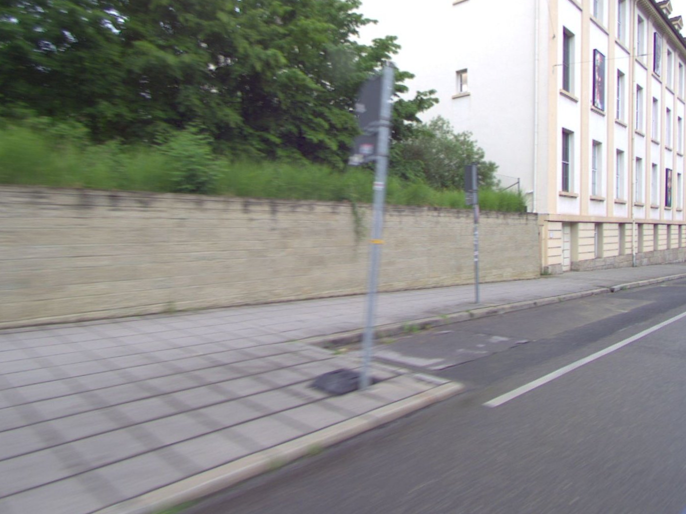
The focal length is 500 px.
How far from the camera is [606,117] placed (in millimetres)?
28770

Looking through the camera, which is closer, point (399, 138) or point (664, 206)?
point (399, 138)

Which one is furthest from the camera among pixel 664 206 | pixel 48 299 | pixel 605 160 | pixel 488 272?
pixel 664 206

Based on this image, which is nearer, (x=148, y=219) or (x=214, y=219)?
(x=148, y=219)

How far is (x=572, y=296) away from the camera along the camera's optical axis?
1471 centimetres

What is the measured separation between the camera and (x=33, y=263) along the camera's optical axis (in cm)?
710

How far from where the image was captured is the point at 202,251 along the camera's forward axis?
920 centimetres

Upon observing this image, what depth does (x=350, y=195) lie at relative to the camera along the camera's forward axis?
1240 cm

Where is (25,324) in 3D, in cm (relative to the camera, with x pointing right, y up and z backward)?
(-460, -94, -701)

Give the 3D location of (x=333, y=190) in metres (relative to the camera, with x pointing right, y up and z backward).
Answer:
(-0.26, 1.62, -12.41)

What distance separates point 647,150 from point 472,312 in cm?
3194

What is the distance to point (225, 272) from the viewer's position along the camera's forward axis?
377 inches

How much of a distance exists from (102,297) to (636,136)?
3479 centimetres

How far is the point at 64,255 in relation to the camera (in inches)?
292

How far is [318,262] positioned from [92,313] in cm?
506

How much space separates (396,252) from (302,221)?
3.52m

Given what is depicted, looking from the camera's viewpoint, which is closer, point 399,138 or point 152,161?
point 152,161

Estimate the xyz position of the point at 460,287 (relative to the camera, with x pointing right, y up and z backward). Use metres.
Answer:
(3.43, -0.86, -14.80)

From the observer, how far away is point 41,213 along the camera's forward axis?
23.5 feet

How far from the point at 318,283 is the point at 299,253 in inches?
34.3

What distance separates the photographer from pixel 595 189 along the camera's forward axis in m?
28.7

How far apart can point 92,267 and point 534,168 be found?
20.5 meters

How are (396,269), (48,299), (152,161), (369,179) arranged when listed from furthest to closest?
(369,179)
(396,269)
(152,161)
(48,299)
